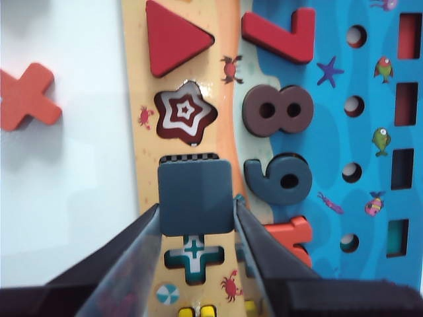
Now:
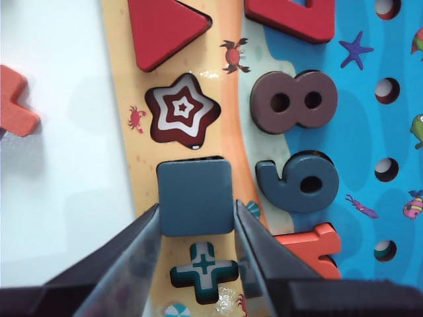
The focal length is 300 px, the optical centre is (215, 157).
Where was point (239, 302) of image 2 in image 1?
[223, 285]
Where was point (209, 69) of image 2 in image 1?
[209, 78]
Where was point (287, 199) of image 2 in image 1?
[270, 193]
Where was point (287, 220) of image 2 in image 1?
[268, 212]
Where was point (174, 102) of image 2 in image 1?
[178, 105]
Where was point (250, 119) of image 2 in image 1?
[241, 123]
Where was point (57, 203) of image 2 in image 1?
[70, 186]
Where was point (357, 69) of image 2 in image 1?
[330, 87]
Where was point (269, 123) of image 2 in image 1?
[258, 127]
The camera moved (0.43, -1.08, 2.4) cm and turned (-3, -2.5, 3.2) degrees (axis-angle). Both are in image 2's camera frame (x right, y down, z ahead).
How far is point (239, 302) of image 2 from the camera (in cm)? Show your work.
In image 1: (223, 285)
Lens distortion: small
With the camera's turn undone = (223, 285) rotated by (3, 2.5, -3.2) degrees = (242, 266)
Shift in y = 266 - 302 = -36 px
Pixels from centre = 266 - 157 = 109 px
Depth = (focal length * move down - pixels from centre * move ahead) / shift = (300 * (-1.08) - 109 * 2.4) / (-36) = (-324 - 261.6) / (-36) = -585.6 / (-36) = 16.3 cm
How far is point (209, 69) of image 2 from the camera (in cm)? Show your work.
In image 1: (209, 78)
Lens distortion: small
With the camera's turn undone = (209, 78) rotated by (3, 2.5, -3.2) degrees = (217, 61)
Shift in x = 217 - 209 = 8 px, too small to triangulate
Depth by eye: about 13.6 cm
